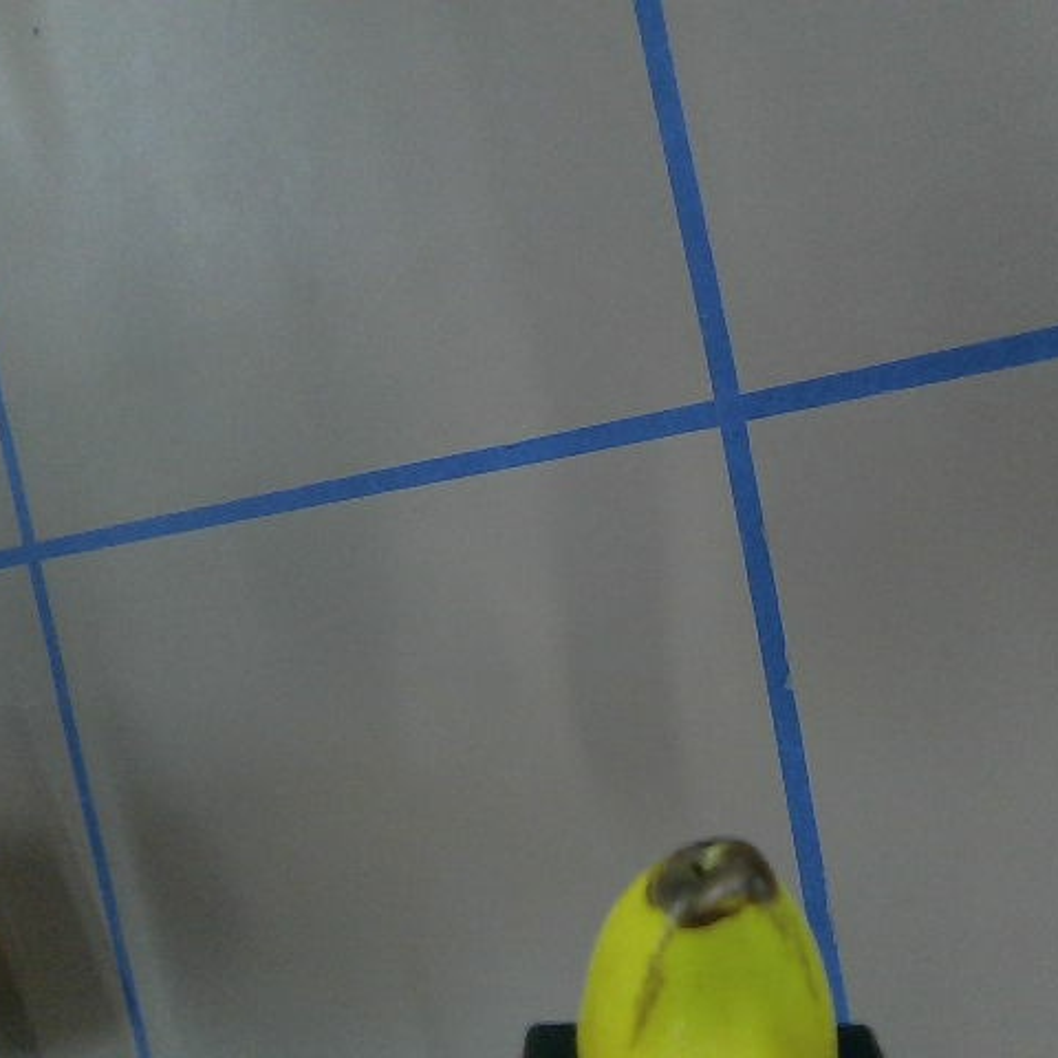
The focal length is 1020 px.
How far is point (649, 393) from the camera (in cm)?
38.6
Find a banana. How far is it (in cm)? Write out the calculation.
Pixel: (706, 959)
Edges: (596, 947), (816, 947)
Size in the image = 816 − 596 = 220 px
True size ≈ 2.9 cm
Distance from the camera = focal length × true size / size in the image = 1020 × 2.9 / 220 = 13.4 cm
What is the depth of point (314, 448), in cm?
45.8
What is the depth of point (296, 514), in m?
0.467
